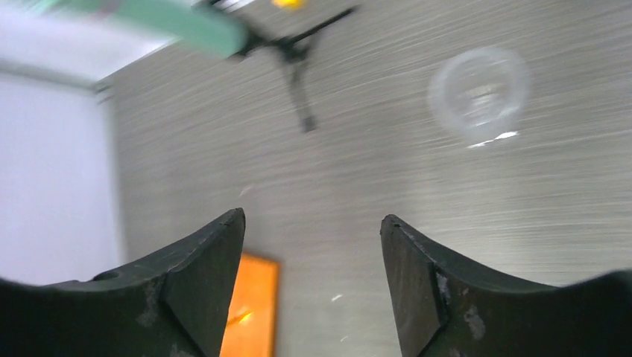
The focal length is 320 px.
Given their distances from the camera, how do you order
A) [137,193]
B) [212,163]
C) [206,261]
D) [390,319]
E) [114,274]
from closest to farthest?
[114,274] → [206,261] → [390,319] → [212,163] → [137,193]

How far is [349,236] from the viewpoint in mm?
480

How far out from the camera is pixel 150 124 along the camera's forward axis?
2.335ft

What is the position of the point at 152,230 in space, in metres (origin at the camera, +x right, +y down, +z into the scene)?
(-0.372, 0.116, 0.721)

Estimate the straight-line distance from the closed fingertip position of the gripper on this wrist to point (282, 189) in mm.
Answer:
393

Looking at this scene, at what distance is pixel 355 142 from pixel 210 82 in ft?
1.073

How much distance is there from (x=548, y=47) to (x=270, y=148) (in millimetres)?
400

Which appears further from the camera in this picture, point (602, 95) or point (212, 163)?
point (212, 163)

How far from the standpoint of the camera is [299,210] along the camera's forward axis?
52.2 cm

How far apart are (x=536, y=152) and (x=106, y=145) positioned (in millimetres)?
903

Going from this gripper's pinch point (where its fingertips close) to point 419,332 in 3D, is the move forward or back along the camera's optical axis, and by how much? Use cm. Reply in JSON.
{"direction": "back", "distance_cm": 5.9}

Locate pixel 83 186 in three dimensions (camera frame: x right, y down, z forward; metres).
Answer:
(-0.595, 0.017, 0.811)

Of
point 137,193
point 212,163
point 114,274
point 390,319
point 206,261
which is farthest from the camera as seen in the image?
point 137,193

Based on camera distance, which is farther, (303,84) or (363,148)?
(303,84)

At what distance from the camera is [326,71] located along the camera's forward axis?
19.31 inches

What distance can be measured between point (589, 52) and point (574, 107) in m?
0.058

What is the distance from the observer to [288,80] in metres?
0.525

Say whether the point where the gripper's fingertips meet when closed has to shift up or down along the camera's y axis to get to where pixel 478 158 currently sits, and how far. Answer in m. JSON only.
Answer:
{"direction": "up", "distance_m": 0.042}

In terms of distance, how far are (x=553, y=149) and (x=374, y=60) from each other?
246 mm

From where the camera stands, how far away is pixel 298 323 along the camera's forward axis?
531 millimetres

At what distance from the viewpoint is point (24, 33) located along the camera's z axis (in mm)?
612

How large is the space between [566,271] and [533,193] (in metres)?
0.092

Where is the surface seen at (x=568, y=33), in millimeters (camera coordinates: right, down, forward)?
(270, -158, 343)

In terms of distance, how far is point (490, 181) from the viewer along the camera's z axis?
0.385 m

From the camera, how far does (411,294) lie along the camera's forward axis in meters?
0.099

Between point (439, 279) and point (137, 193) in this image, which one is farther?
point (137, 193)

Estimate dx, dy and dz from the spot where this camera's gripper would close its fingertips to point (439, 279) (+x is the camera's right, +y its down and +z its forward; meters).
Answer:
(0.032, 0.007, -0.073)
